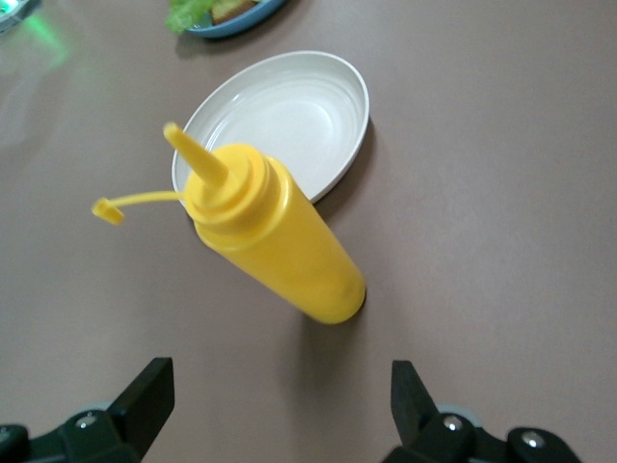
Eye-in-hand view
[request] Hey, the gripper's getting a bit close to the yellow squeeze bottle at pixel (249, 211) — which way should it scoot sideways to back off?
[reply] Right
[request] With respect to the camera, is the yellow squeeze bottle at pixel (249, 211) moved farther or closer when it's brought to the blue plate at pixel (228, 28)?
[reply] Farther
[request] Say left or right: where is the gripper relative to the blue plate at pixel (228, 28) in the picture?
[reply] Right
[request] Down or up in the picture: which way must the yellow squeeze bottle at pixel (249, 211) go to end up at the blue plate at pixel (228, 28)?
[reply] Up
